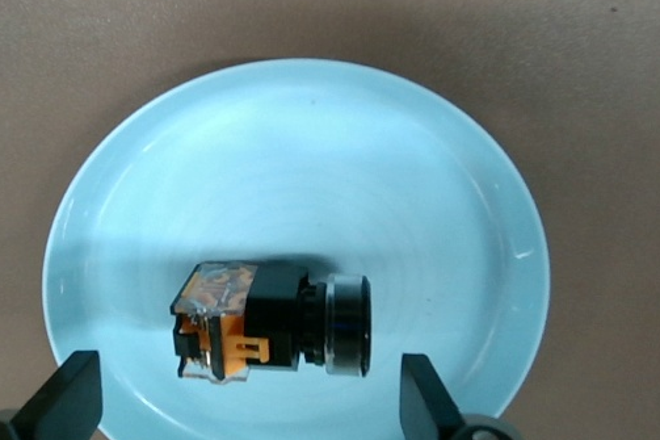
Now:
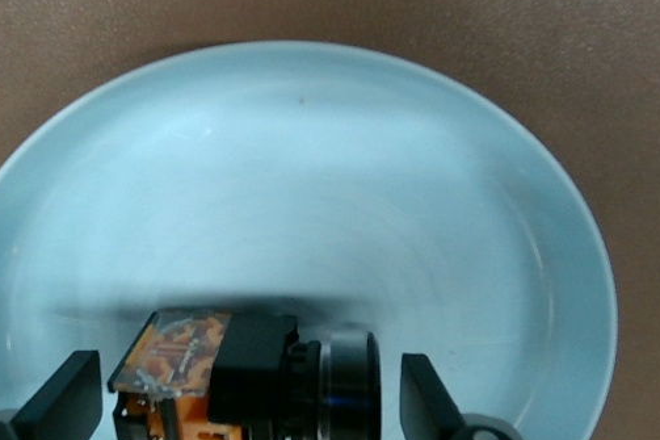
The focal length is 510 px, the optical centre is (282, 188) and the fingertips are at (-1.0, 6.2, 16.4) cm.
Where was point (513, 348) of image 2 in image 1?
[475, 297]
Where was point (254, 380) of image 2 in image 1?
[278, 306]
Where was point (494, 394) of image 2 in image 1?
[460, 333]
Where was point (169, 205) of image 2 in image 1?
[212, 180]
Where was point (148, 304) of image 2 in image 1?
[193, 257]
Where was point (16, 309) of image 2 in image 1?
[94, 260]
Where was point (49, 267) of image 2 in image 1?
[120, 227]
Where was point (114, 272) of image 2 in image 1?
[169, 231]
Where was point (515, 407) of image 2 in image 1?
[476, 346]
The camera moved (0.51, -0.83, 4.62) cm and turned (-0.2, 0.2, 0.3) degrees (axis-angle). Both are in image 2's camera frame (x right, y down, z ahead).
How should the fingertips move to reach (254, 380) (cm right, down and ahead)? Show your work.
In image 1: (278, 306)
Lens distortion: small
With the camera's turn undone = (278, 306) rotated by (0.2, -0.2, -0.3) degrees = (277, 304)
Parallax in y = 304 − 380 = -76 px
Pixels from centre = 304 − 188 = 116 px
Depth = (focal length × move down − pixels from centre × move ahead) ÷ parallax = (510 × (-0.83) − 116 × 4.62) ÷ (-76) = (-423.3 − 535.92) ÷ (-76) = -959.22 ÷ (-76) = 12.6 cm
Right of the camera = (x − centre x) × depth ÷ focal length = (254 − 282) × 12.6 ÷ 510 = -0.7 cm
Down from the camera = (y − centre y) × depth ÷ focal length = (380 − 188) × 12.6 ÷ 510 = 4.7 cm
From the fingertips = (right, down, depth) − fingertips = (-0.7, 4.7, 12.6) − (-1.0, 6.2, 16.4) = (0.3, -1.5, -3.8) cm
Is that point where the fingertips would close? maybe
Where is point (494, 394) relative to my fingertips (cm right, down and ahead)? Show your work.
In image 1: (460, 333)
Lens distortion: small
With the camera's turn undone = (460, 333) rotated by (0.2, -0.2, -0.3) degrees = (459, 330)
Parallax in y = 330 − 394 = -64 px
Pixels from centre = 330 − 188 = 142 px
Depth = (focal length × move down − pixels from centre × move ahead) ÷ parallax = (510 × (-0.83) − 142 × 4.62) ÷ (-64) = (-423.3 − 656.04) ÷ (-64) = -1079.34 ÷ (-64) = 16.9 cm
Right of the camera = (x − centre x) × depth ÷ focal length = (494 − 282) × 16.9 ÷ 510 = 7.0 cm
Down from the camera = (y − centre y) × depth ÷ focal length = (394 − 188) × 16.9 ÷ 510 = 6.8 cm
From the fingertips = (right, down, depth) − fingertips = (7.0, 6.8, 16.9) − (-1.0, 6.2, 16.4) = (8.0, 0.6, 0.5) cm
Is that point where the fingertips would close? no
